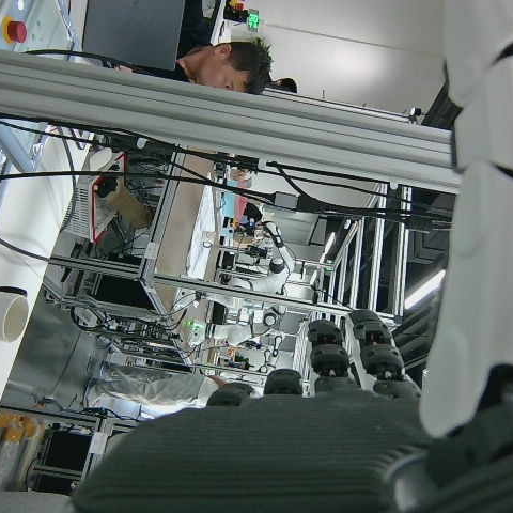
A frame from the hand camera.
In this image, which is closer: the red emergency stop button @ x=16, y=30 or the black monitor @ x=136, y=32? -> red emergency stop button
